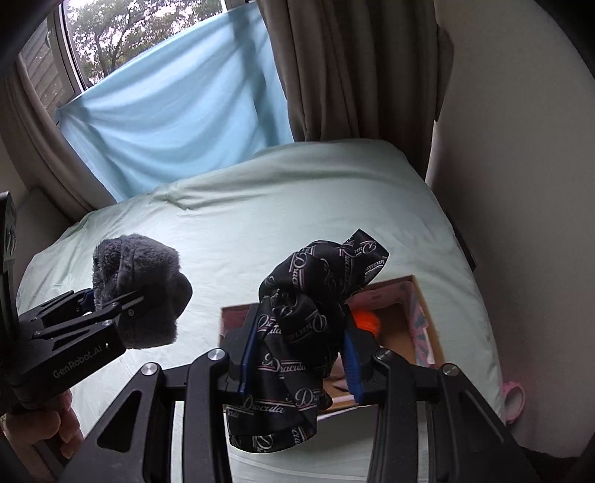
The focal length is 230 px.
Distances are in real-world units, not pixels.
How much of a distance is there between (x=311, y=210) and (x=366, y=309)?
300 millimetres

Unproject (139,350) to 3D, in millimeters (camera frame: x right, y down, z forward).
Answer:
(-380, 234, 416)

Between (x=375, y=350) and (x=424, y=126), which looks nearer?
(x=375, y=350)

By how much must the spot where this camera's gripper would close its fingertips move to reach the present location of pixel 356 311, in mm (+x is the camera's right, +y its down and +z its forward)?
(92, 53, 210)

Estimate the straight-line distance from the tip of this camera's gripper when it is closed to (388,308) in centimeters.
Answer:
29.9

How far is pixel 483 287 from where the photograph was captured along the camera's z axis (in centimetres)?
51.4

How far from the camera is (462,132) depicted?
48.0cm

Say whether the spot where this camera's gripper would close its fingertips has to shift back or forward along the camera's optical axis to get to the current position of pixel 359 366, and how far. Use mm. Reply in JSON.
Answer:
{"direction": "back", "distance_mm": 54}

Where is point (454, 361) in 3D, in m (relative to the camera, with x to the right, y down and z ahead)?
(0.272, 0.186, 0.292)

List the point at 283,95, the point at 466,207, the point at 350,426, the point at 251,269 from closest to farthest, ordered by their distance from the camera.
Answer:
the point at 350,426 → the point at 251,269 → the point at 466,207 → the point at 283,95

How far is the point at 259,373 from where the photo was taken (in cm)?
9.0

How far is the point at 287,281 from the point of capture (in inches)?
4.39

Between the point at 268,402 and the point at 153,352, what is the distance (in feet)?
1.603

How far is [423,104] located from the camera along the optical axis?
1.858 ft

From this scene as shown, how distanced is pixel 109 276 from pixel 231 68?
915 mm

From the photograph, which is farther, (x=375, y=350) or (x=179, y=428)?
(x=179, y=428)

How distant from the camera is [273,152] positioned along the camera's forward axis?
0.696 meters

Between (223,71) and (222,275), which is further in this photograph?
(223,71)

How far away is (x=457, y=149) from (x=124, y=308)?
0.831 meters

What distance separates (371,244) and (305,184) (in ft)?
1.702

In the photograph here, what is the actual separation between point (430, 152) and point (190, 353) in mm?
979

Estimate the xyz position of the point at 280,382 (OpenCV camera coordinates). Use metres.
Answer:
(-0.007, 0.057, 0.090)

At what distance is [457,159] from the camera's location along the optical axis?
54.6 centimetres

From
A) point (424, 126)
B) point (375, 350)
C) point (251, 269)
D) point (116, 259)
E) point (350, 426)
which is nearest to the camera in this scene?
point (375, 350)

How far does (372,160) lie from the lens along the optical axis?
23.76 inches

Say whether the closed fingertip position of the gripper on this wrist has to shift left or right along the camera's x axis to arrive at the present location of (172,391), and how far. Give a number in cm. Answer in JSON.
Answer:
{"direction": "left", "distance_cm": 4.7}

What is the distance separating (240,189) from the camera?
657 millimetres
